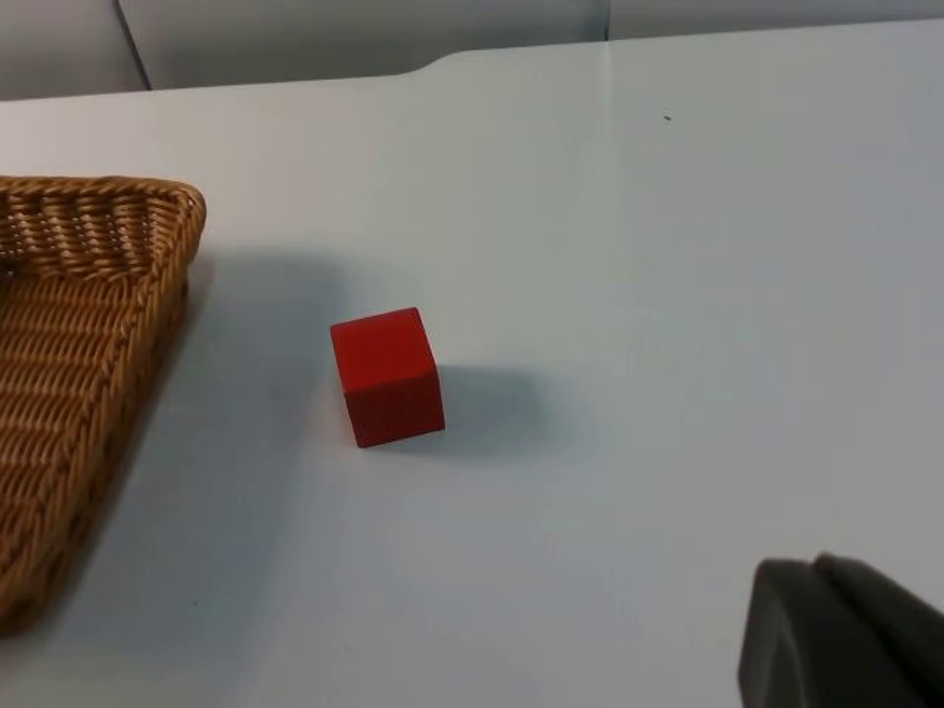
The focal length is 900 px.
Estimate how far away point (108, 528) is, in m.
0.47
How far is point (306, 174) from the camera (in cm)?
66.1
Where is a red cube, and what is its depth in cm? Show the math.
Pixel: (381, 350)
Edges: (374, 316), (403, 437)
Apparent size = √((403 − 374)² + (437 − 316)²) = 124 px
Real size ≈ 6.7 cm
Depth = focal length × real size / apparent size = 900 × 6.7 / 124 = 48.6 cm
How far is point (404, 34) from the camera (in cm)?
76.8
